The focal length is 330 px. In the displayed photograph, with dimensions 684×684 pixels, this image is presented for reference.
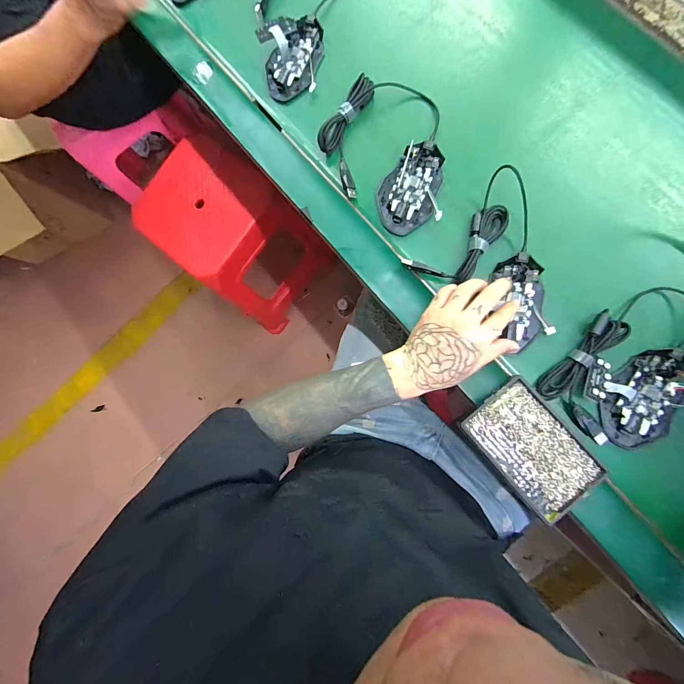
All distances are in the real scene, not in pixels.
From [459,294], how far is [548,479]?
0.749ft

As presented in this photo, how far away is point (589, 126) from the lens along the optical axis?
1.338 ft

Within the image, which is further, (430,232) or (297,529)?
(430,232)

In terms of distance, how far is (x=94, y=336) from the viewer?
5.536 feet

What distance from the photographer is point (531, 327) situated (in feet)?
1.275

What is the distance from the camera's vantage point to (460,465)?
0.517 m

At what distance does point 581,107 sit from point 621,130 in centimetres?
5.7

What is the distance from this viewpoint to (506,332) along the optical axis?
0.383m

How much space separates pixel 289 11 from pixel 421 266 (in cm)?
44.1

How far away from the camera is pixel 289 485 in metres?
0.255

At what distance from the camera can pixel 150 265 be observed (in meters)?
1.677

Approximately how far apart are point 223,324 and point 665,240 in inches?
48.94

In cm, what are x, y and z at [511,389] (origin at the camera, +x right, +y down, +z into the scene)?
(19.5, 5.4, 37.6)

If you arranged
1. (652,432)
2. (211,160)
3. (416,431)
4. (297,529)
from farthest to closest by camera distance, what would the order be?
(211,160), (416,431), (652,432), (297,529)

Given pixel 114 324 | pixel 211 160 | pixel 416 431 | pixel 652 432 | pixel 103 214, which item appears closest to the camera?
pixel 652 432

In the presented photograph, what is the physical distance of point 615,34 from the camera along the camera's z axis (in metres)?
0.403

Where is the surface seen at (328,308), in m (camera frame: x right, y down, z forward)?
(-0.051, -0.122, 1.204)

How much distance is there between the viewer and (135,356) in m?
1.321

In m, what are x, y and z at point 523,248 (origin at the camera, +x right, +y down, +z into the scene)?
(0.218, -0.112, 0.393)

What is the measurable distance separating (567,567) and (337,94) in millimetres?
1461

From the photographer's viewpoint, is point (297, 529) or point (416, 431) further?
point (416, 431)

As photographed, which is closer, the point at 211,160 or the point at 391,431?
the point at 391,431

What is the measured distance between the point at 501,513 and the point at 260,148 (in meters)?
0.665
